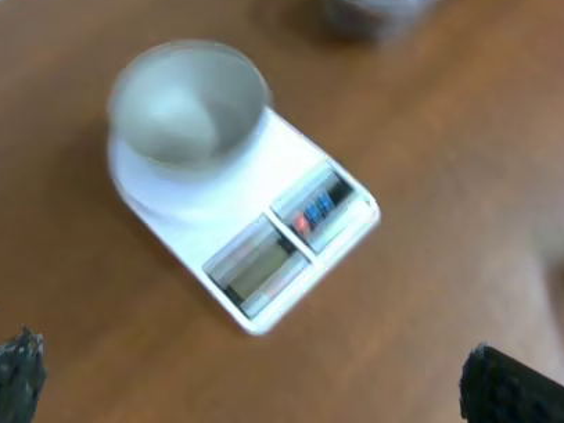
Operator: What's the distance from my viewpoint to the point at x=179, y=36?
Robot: 49.3 centimeters.
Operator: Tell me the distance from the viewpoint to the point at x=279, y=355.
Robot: 34.3 centimeters.
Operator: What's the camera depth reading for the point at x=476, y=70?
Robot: 47.8 centimeters.
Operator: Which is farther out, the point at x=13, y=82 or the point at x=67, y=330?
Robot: The point at x=13, y=82.
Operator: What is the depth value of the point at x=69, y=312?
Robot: 35.2 centimeters.
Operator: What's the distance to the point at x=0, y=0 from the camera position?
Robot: 51.8 centimeters.
